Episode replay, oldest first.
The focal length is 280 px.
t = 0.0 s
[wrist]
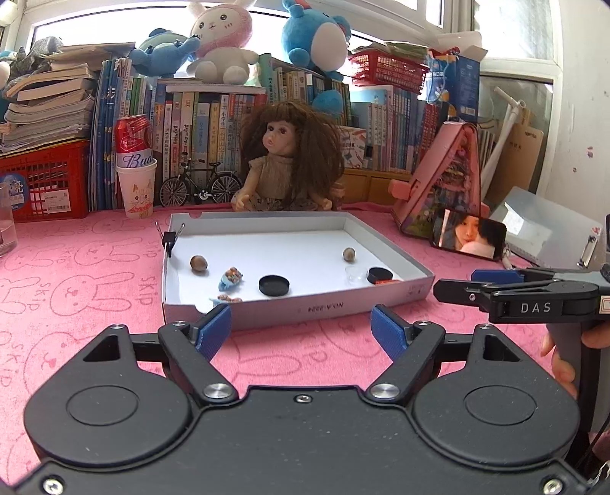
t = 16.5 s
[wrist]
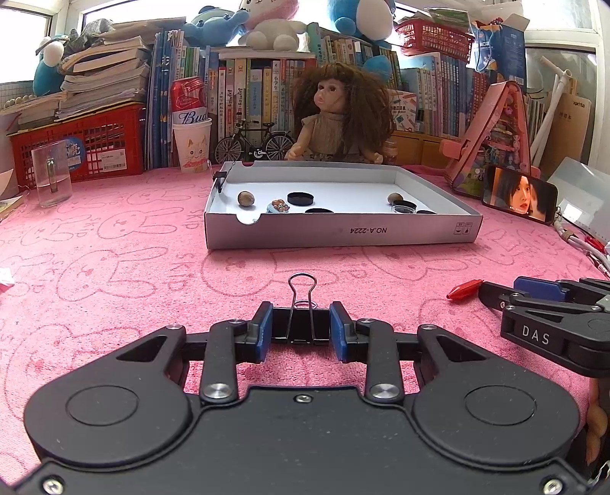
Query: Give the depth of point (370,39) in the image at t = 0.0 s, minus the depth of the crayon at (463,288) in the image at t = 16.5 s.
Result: 49.8 cm
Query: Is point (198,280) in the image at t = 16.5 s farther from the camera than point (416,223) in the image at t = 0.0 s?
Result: nope
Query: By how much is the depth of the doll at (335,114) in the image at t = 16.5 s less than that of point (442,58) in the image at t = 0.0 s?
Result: 17.6 cm
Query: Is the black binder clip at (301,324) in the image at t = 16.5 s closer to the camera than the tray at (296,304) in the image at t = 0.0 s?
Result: yep
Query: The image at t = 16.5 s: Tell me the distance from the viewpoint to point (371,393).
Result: 5.9 cm
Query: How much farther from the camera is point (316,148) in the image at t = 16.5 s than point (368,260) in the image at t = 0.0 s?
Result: 11.3 cm
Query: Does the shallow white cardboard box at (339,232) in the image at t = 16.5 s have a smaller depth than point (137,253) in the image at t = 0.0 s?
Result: yep
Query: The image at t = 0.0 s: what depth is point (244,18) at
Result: 49.0 cm
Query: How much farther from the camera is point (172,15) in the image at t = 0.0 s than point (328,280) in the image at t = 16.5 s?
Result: 28.5 cm
